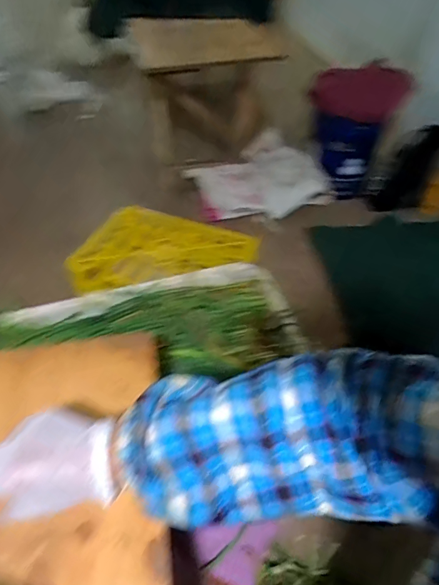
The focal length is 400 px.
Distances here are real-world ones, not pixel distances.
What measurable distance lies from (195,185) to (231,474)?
1.394 meters

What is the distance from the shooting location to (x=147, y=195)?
1.730m

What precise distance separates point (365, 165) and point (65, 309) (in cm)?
131.7

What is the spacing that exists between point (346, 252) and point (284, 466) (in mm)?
1406

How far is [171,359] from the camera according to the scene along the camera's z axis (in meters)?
0.715

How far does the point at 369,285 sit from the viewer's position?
164.9 centimetres

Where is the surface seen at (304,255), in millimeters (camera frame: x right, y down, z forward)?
(339, -145, 1604)

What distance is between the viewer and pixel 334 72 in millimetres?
1238

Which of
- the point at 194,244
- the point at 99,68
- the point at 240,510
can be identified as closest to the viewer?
the point at 240,510

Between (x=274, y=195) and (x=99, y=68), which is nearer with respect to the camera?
(x=274, y=195)

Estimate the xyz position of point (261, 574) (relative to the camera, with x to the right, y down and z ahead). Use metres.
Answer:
(0.082, 0.555, 0.795)

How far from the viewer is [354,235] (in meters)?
1.580

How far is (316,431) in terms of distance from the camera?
306 millimetres

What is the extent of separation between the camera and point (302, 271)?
162.5cm

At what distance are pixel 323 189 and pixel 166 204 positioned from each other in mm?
655

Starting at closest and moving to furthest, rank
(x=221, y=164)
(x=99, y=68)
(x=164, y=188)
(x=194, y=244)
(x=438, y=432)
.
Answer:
1. (x=438, y=432)
2. (x=194, y=244)
3. (x=221, y=164)
4. (x=164, y=188)
5. (x=99, y=68)

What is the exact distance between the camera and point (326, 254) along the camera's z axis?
1622 millimetres

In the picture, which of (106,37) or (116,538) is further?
(106,37)

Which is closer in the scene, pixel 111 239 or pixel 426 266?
pixel 111 239

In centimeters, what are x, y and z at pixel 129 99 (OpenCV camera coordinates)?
(-42.4, -91.1, 190.6)

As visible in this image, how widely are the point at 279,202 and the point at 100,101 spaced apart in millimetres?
989

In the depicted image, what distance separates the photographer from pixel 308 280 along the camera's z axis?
1.643 metres

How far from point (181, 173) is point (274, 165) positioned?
0.362 metres
